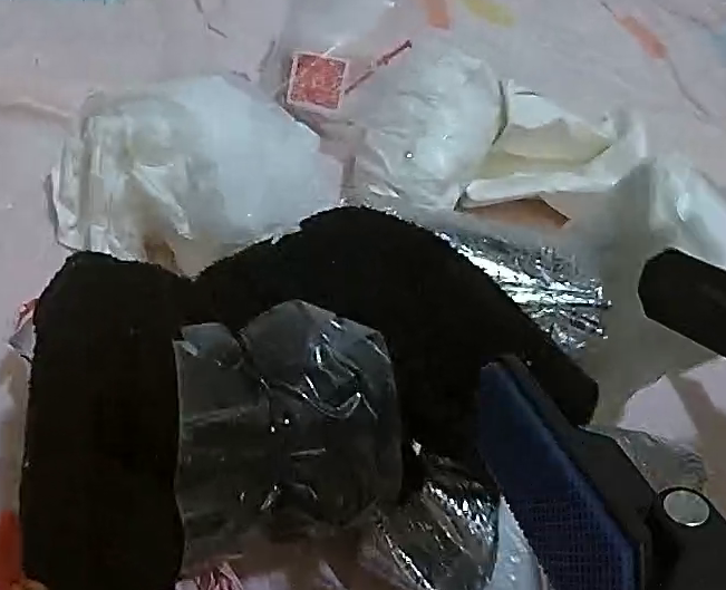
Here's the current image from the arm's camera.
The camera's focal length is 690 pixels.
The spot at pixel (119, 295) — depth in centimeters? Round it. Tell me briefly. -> It's roughly 11 cm from the lens.
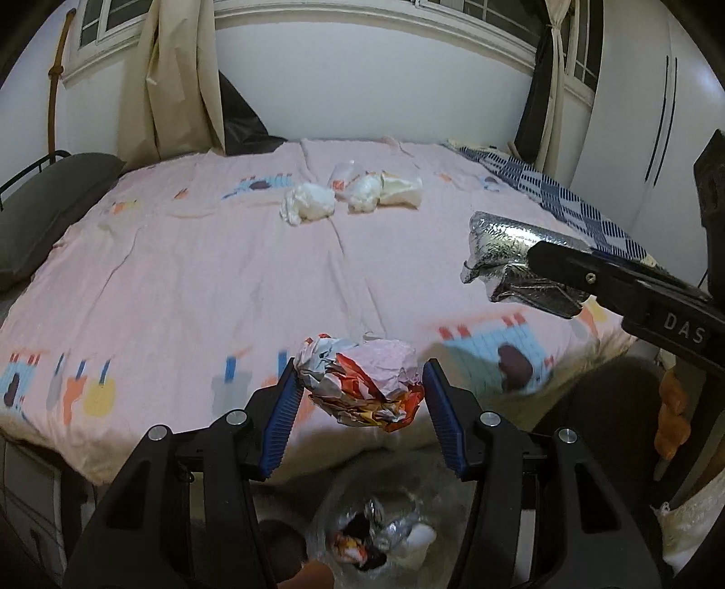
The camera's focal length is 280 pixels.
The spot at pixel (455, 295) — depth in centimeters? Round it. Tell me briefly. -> It's roughly 29 cm from the lens.
